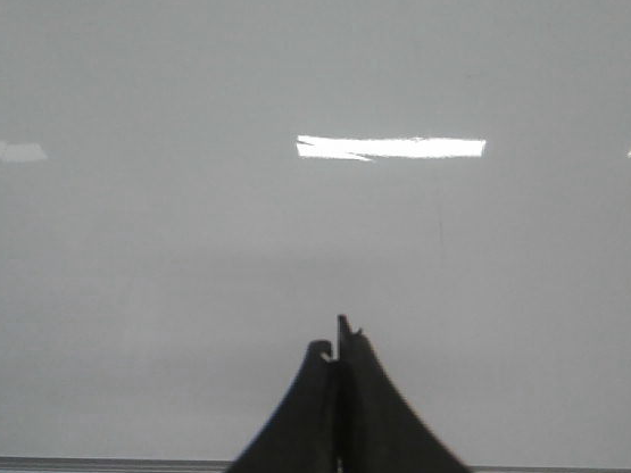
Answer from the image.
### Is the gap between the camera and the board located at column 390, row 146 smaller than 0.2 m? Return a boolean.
False

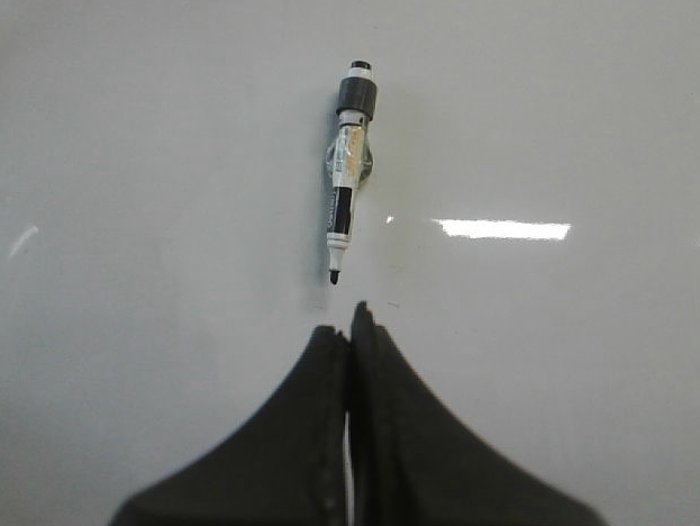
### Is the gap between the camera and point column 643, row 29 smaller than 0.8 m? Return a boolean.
True

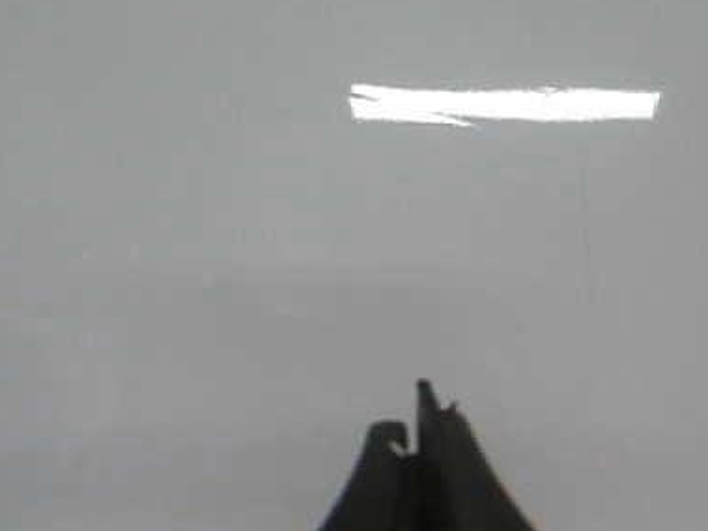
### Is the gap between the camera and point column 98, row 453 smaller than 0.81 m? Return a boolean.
True

